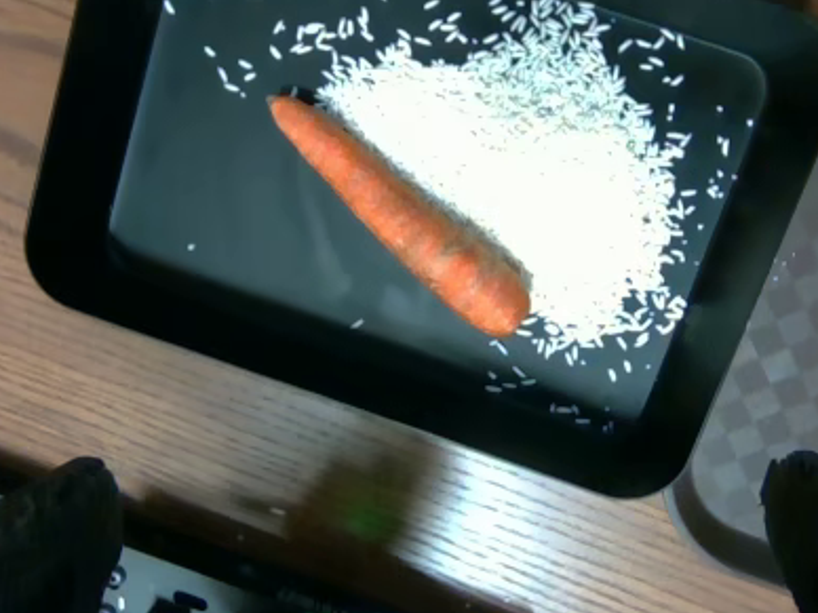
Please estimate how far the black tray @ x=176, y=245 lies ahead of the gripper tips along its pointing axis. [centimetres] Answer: 20.2 centimetres or so.
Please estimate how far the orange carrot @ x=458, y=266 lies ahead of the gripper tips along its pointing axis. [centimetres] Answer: 16.7 centimetres or so.
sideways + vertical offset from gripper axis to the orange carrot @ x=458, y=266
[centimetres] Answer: It's 0.9 centimetres to the right and 5.1 centimetres down in the gripper's frame.
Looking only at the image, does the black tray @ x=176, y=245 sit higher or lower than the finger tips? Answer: The black tray @ x=176, y=245 is higher in the image.
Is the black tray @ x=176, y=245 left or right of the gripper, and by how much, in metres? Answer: Roughly 0.115 metres to the left.
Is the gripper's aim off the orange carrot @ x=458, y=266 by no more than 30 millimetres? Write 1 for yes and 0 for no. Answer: 0
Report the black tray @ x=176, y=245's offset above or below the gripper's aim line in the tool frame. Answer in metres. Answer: In the gripper frame, the vertical correction needed to align with the black tray @ x=176, y=245 is 0.059 metres down.
